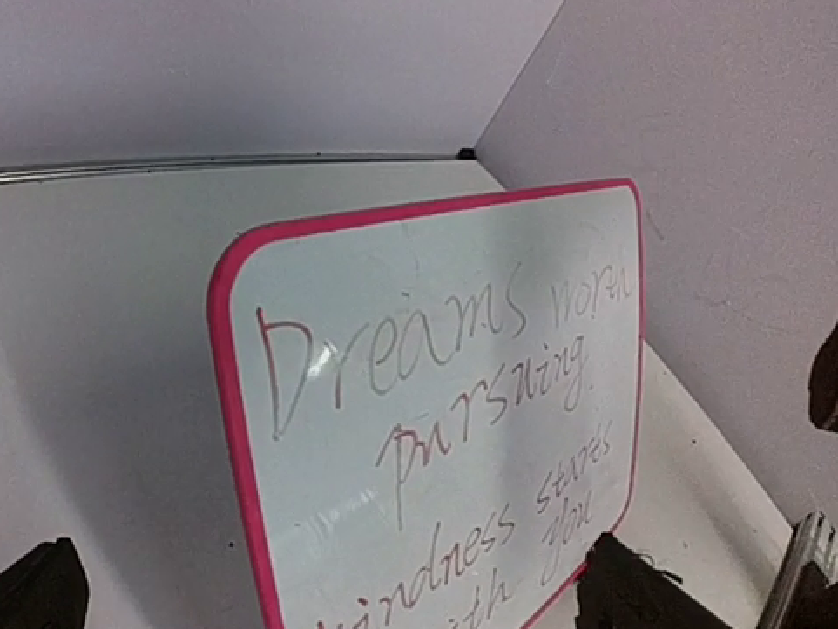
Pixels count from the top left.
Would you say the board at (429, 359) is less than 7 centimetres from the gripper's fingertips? No.
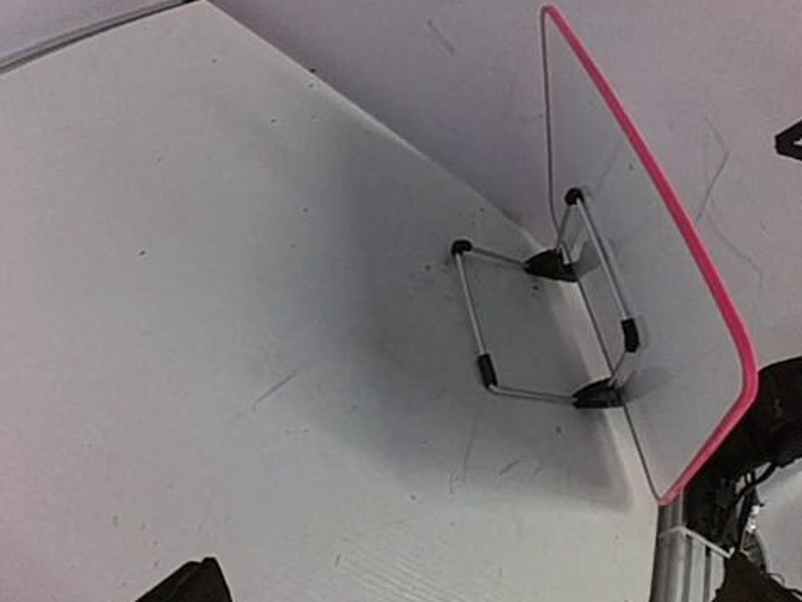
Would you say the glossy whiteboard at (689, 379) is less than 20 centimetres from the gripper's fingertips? No.
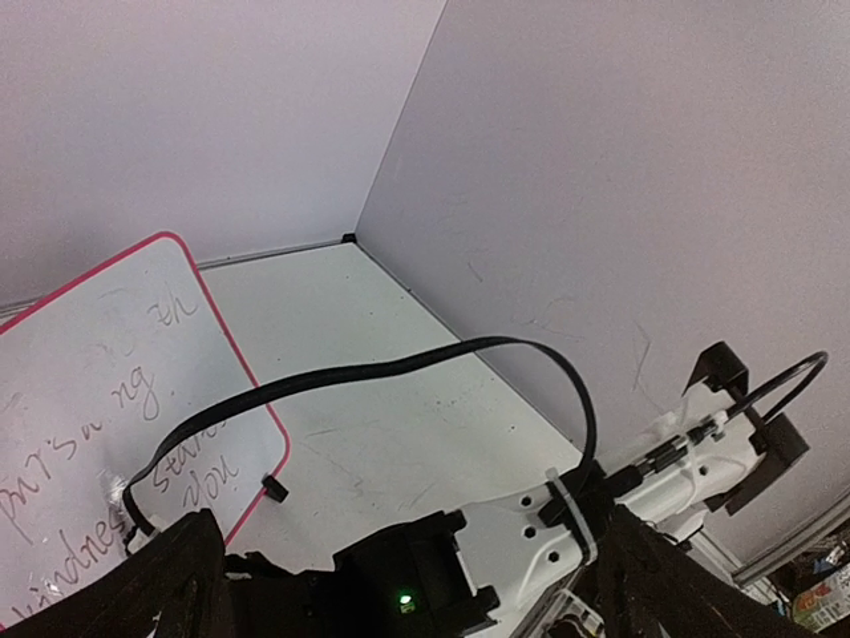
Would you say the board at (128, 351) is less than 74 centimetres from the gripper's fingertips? Yes.
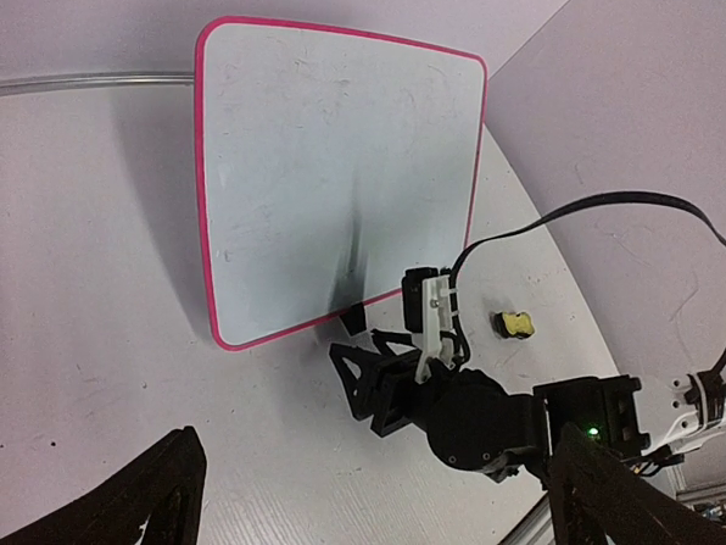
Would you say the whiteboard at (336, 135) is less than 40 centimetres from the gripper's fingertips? Yes.
